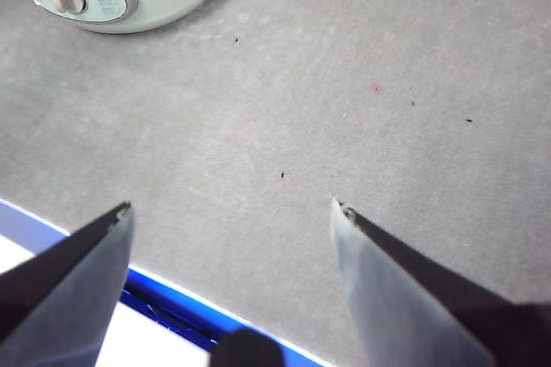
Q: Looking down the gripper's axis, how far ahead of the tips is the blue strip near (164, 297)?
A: 7.5 inches
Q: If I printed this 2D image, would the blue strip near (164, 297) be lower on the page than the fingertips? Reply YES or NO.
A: YES
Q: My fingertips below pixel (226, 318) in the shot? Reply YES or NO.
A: NO
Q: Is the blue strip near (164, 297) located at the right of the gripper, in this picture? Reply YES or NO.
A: NO
